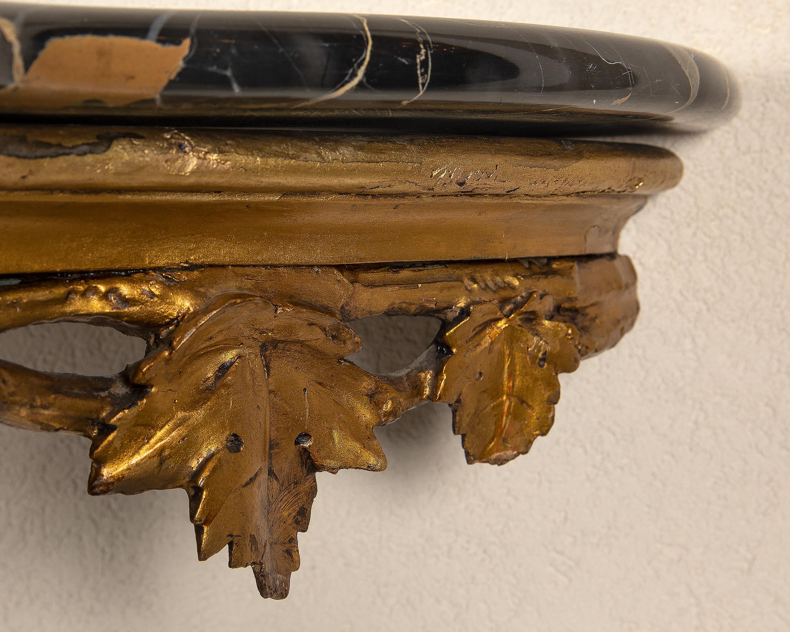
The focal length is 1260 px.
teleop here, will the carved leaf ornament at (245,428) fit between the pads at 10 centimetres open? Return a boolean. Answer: true
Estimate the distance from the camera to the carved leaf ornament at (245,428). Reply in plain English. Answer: Depth: 32.0 centimetres.
